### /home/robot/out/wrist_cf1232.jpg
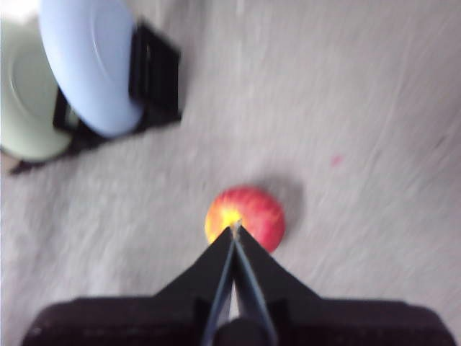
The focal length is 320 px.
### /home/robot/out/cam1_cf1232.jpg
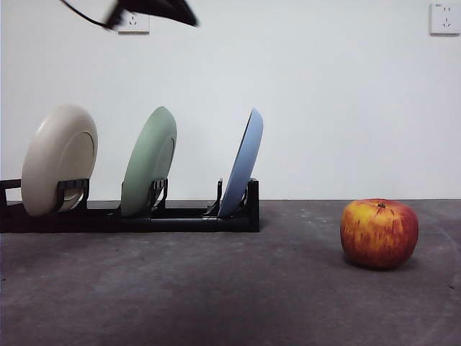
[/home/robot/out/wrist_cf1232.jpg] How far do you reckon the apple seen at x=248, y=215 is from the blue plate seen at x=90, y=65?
0.213 metres
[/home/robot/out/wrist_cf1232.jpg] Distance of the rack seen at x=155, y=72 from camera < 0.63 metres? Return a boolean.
true
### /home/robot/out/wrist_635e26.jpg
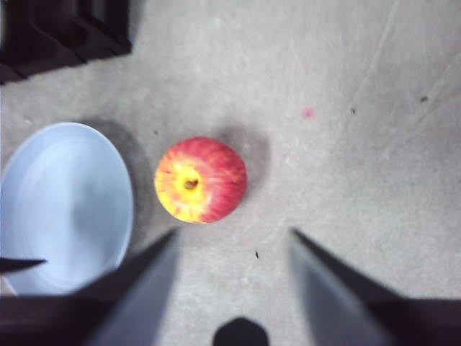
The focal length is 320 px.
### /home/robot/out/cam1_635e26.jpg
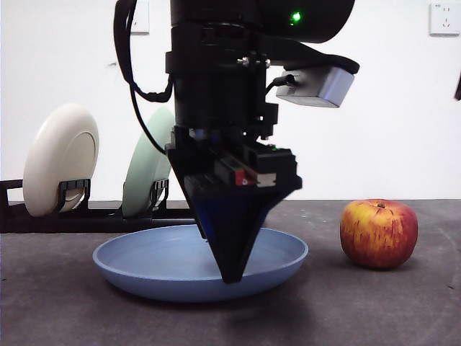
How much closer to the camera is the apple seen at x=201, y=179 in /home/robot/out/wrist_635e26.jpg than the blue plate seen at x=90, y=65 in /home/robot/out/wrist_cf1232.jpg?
0.069 metres
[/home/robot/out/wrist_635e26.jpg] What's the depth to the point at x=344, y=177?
0.272 metres
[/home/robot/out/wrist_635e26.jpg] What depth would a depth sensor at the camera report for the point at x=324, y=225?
0.273 metres
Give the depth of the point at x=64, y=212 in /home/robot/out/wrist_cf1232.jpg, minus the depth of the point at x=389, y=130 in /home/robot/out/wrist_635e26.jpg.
0.261 metres
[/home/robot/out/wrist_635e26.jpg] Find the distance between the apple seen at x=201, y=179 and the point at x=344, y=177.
0.119 metres
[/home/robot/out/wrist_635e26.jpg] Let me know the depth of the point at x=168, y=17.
0.361 metres
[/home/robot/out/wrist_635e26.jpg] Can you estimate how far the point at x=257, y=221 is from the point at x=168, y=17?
0.245 metres
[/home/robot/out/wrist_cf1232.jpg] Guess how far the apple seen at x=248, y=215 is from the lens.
0.287 metres
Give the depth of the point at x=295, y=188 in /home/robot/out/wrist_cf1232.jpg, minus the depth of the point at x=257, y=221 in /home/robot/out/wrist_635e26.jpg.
0.046 metres
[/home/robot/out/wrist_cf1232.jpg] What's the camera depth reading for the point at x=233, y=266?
0.113 metres
